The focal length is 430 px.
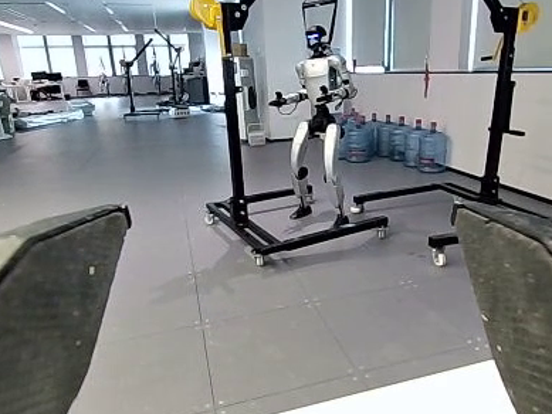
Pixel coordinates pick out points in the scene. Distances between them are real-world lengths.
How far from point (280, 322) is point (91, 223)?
6.020ft

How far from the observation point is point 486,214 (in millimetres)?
87

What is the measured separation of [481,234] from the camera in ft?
0.285

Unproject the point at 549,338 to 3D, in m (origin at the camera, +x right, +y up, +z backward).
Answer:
(0.043, -0.021, -0.068)

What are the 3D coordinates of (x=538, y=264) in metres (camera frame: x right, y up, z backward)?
(0.042, -0.009, -0.070)

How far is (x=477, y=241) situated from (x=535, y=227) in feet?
0.052

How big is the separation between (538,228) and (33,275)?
0.084 meters

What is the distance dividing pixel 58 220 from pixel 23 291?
0.058 ft

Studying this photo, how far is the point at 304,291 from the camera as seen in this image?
6.868ft

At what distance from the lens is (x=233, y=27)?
88.69 inches

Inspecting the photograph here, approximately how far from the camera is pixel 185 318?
1.912m

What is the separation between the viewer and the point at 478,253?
0.290 ft

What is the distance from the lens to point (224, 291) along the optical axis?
2125mm

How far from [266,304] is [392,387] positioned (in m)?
1.620

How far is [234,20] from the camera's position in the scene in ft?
7.346

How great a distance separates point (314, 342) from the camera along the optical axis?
1718 millimetres

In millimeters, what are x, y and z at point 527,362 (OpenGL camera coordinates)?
(43, -27, -74)
